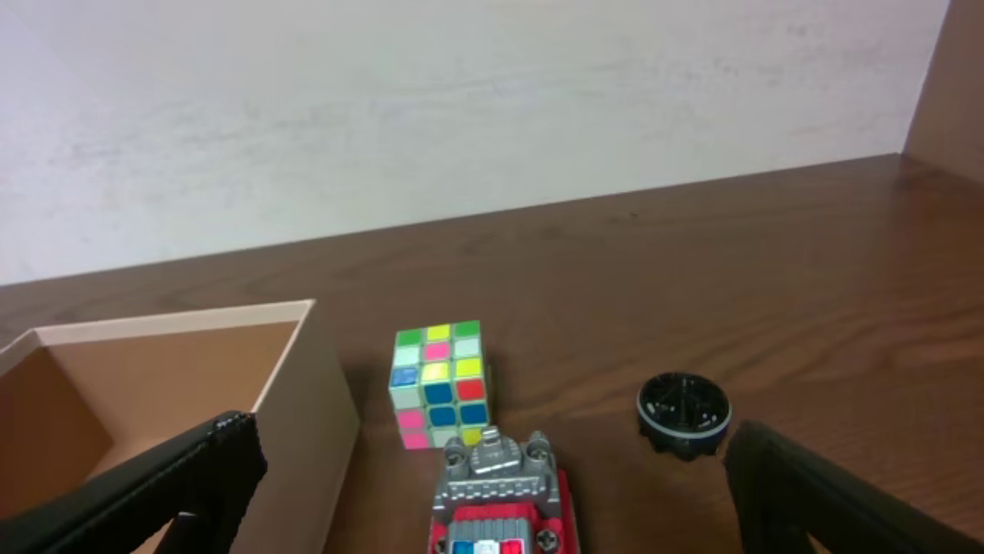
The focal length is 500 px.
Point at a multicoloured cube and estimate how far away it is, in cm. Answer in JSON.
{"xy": [438, 376], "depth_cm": 28.4}
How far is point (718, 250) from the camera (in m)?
0.468
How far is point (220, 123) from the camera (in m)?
0.543
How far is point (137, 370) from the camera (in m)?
0.316
